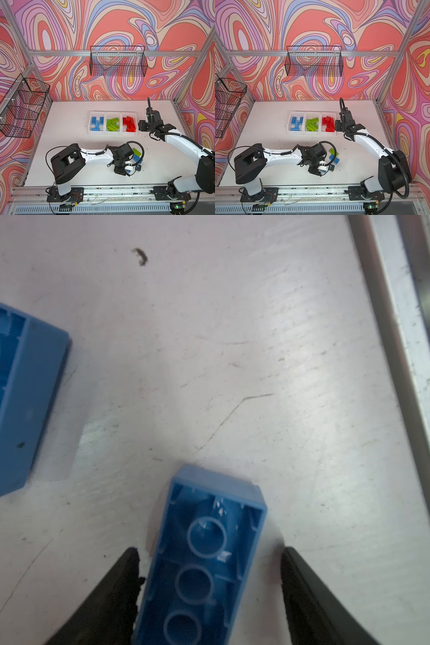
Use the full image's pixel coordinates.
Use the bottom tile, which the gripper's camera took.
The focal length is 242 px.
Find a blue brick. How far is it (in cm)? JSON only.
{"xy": [209, 572], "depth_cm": 8.0}
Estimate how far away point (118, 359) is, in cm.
9.9
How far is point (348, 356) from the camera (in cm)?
9.1
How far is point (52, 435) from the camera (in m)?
0.10
